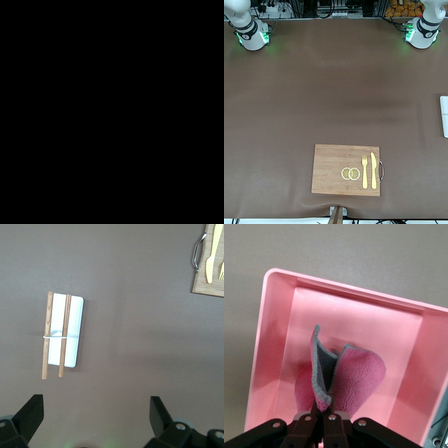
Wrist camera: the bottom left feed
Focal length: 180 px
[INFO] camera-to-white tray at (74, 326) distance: 0.595 m
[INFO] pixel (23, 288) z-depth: 0.578 m
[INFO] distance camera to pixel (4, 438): 0.091 m
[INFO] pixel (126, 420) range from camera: 0.658 m
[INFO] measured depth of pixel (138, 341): 0.610 m
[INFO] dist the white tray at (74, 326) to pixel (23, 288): 0.204 m
